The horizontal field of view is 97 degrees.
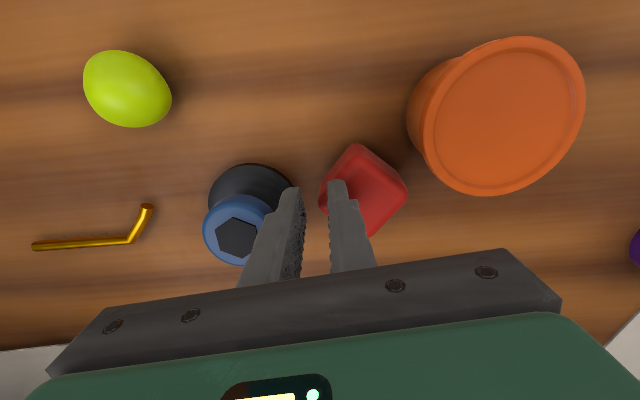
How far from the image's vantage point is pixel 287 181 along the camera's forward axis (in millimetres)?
226

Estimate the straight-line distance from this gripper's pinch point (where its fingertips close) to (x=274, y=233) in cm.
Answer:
6.5

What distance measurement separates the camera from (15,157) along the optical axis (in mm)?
230

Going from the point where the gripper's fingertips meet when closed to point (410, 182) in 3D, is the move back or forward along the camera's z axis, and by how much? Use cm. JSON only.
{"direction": "forward", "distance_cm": 4.5}

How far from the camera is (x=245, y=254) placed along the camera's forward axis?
19.7cm

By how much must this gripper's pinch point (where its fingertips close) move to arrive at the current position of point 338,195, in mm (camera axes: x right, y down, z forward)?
(12, -3, -33)

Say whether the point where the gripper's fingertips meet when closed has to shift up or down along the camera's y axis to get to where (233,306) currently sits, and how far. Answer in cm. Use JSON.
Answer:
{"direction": "down", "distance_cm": 2.6}

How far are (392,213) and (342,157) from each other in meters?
0.05

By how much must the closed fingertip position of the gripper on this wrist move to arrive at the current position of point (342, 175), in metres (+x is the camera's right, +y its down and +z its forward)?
(0.017, -0.016, -0.004)

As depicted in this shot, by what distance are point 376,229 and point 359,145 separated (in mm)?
61

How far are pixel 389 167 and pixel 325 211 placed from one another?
58 millimetres

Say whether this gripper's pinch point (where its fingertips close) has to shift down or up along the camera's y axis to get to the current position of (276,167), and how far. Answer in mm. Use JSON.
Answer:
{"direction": "up", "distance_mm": 26}

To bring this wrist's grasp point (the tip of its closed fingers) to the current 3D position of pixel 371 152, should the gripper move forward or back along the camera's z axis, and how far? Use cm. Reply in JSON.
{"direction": "forward", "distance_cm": 2.3}

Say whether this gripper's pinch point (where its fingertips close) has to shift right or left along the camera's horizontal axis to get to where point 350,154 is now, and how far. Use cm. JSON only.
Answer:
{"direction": "right", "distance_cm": 2.3}

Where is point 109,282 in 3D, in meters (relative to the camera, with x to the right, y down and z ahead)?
(-0.206, 0.081, 0.278)

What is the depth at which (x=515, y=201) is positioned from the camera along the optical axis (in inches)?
9.25

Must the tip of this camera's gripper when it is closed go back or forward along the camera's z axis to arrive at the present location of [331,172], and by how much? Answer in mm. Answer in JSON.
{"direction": "forward", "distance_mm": 22}

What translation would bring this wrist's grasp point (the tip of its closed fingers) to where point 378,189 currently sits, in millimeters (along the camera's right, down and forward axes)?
(39, -7, -5)

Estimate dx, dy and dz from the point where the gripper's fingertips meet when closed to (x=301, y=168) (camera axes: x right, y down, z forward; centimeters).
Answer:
(-1.3, -2.6, 4.2)

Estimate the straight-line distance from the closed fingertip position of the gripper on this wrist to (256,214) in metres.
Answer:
0.04
